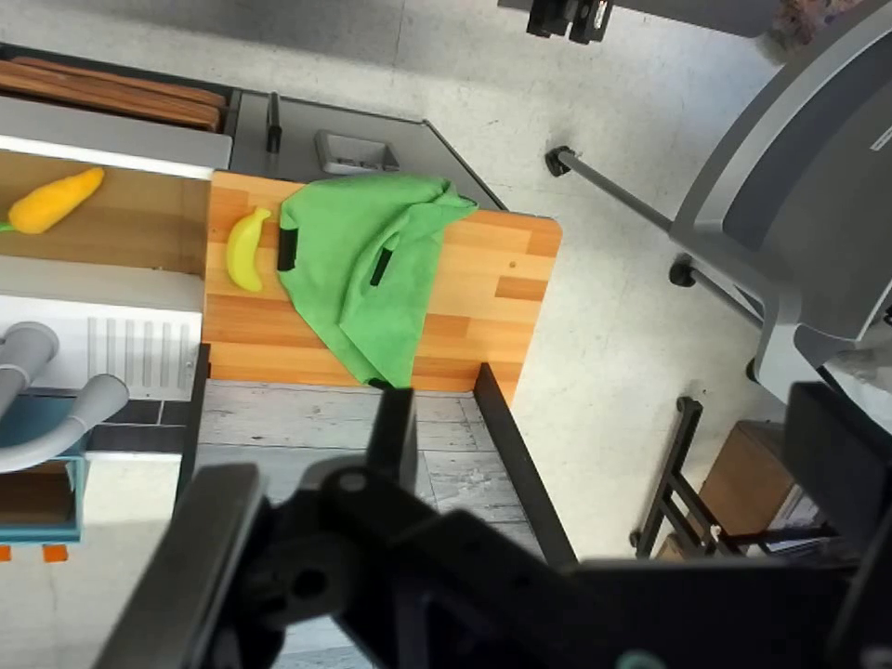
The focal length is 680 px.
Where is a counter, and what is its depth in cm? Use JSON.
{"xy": [489, 316], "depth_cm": 79.9}
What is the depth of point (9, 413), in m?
0.65
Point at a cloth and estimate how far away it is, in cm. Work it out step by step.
Position in the image: (368, 259)
Opposite edges: (326, 346), (392, 173)
Span in the image = sqrt((392 - 326)^2 + (346 - 173)^2) = 185 px
True span ≈ 20.5 cm
Distance = focal length * true span / span in the image = 680 * 20.5 / 185 = 75.4 cm
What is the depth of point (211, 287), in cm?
73.4
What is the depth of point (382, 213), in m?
0.73
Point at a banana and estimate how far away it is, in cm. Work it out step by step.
Position in the image: (246, 251)
Opposite edges: (241, 288), (250, 213)
Span in the image = sqrt((250 - 241)^2 + (288 - 213)^2) = 76 px
True span ≈ 7.9 cm
Distance = focal length * true span / span in the image = 680 * 7.9 / 76 = 70.7 cm
